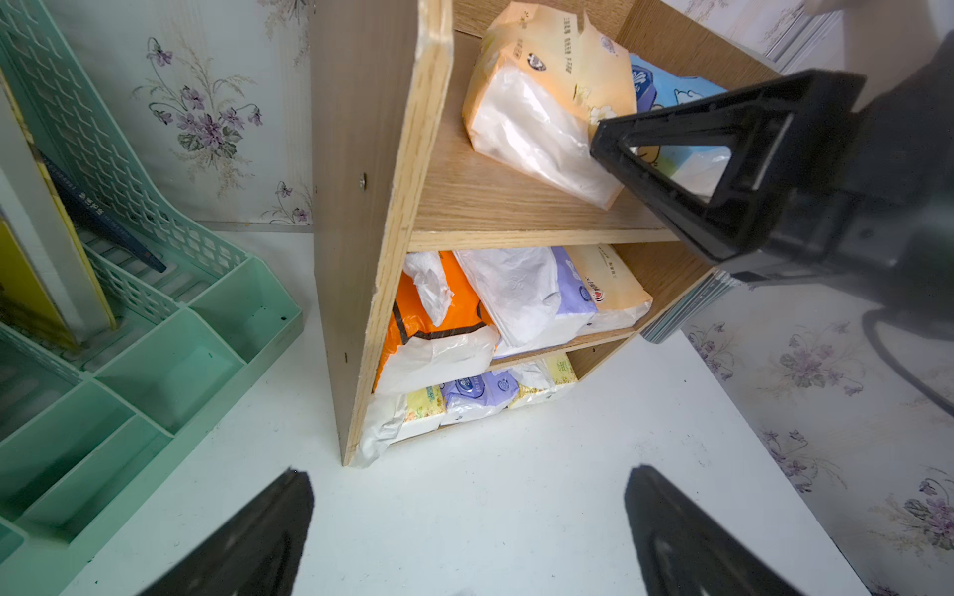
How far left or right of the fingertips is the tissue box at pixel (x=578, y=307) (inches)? 3.6 in right.
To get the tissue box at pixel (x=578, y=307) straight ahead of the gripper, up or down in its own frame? Move down.
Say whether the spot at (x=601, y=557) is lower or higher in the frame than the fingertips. The spot at (x=601, y=557) is lower in the frame.
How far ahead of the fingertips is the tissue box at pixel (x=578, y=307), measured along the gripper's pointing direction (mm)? It's 189 mm.
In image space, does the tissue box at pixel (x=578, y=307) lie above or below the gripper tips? The tissue box at pixel (x=578, y=307) appears above the gripper tips in the photo.
